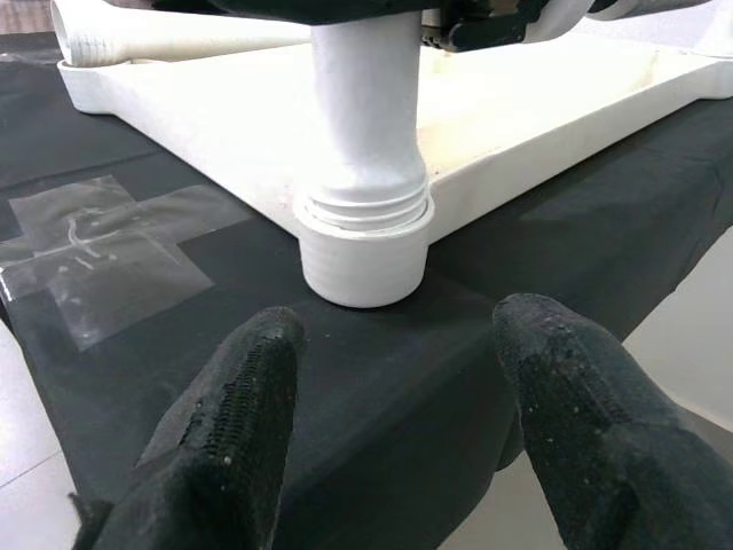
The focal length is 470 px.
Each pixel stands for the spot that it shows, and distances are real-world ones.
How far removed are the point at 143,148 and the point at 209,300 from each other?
0.182 meters

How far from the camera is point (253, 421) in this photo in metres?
0.067

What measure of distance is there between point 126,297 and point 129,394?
54 millimetres

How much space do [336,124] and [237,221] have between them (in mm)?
109

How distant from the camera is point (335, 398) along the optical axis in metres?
0.149

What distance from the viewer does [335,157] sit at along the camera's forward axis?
0.498 feet

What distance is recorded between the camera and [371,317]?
18.0cm

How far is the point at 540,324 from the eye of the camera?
79mm

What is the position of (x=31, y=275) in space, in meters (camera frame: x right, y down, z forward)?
(-0.146, -0.001, 0.194)

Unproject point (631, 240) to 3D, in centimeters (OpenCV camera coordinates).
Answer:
(13.8, -2.0, 24.4)

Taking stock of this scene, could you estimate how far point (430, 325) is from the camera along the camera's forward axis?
0.582ft

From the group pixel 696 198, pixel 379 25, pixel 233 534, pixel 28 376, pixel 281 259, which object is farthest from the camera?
pixel 696 198

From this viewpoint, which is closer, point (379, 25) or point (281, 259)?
point (379, 25)

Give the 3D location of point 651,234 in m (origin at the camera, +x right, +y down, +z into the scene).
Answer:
(0.156, -0.024, 0.257)

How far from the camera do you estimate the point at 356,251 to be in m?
0.165

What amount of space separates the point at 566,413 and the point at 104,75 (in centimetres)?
39.7

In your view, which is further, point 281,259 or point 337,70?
point 281,259

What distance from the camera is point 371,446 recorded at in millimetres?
146

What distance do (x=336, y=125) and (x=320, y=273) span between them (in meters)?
0.058

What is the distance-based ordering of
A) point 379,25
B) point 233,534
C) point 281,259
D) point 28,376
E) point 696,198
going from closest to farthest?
point 233,534 < point 379,25 < point 28,376 < point 281,259 < point 696,198

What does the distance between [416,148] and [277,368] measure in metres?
0.104

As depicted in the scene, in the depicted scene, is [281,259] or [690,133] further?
[690,133]

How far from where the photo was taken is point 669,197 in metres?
0.279
